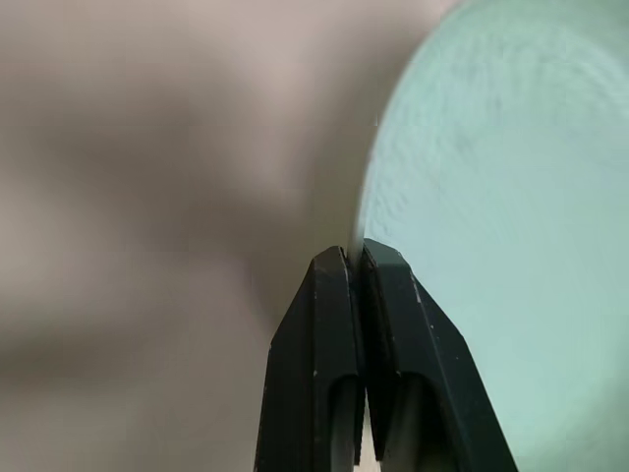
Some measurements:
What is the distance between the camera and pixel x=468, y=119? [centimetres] 12.9 cm
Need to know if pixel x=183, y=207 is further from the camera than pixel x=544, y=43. No
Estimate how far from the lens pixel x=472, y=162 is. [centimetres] 13.0 cm
